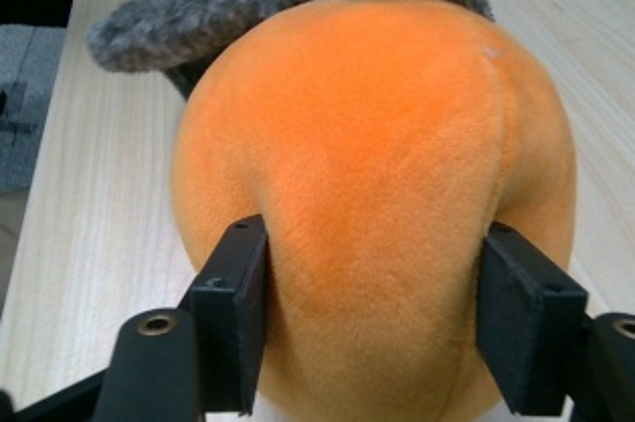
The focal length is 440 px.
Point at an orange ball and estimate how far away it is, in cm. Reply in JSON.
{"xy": [371, 126], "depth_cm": 8.1}
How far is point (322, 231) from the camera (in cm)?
8.1
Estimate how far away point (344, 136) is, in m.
0.082
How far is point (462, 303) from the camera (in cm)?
8.2
